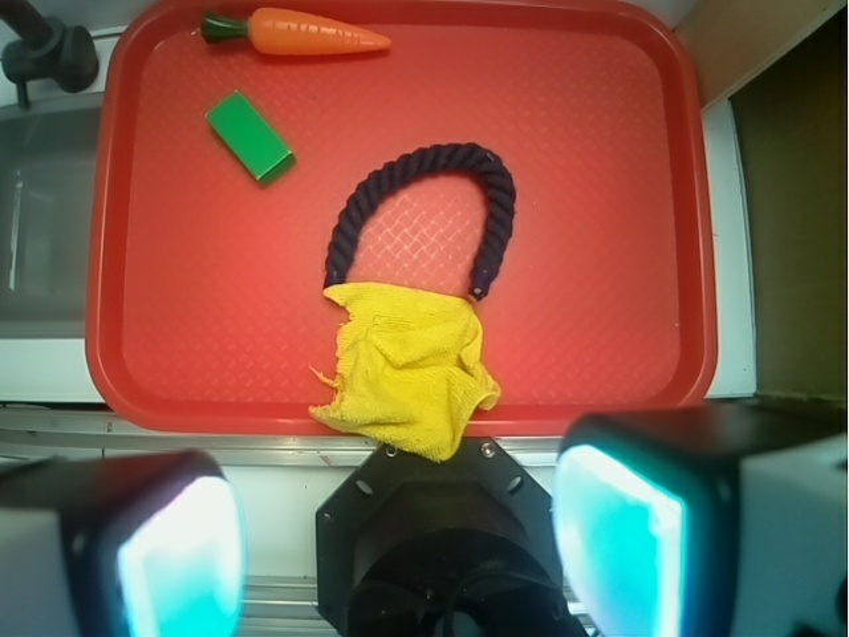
Q: gripper aperture needed for the green block?
A: 3.0cm
Q: The green block — how long is it?
A: 6.3cm
Q: What is the distance between the camera and the green block?
A: 27.6cm
